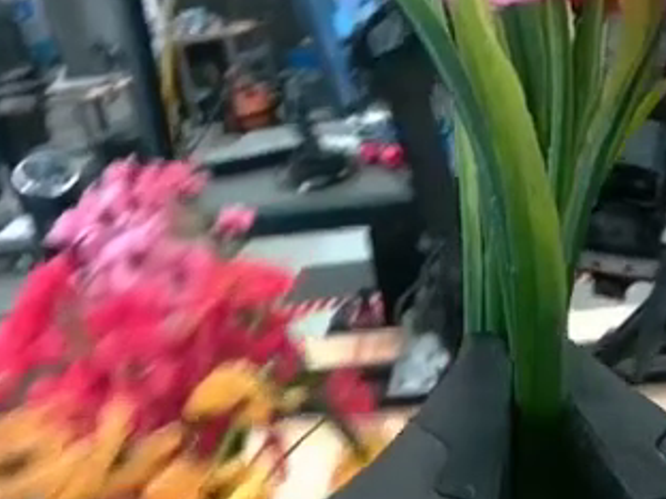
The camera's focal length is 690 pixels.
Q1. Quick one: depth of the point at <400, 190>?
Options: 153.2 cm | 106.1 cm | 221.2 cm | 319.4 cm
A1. 106.1 cm

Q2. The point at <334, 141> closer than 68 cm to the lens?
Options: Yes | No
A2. No

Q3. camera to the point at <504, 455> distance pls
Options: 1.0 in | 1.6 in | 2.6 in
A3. 2.6 in

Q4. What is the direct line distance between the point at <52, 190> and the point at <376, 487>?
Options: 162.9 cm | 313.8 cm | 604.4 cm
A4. 162.9 cm

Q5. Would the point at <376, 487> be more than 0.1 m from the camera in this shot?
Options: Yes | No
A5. No

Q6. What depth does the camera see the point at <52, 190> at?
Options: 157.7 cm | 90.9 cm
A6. 157.7 cm

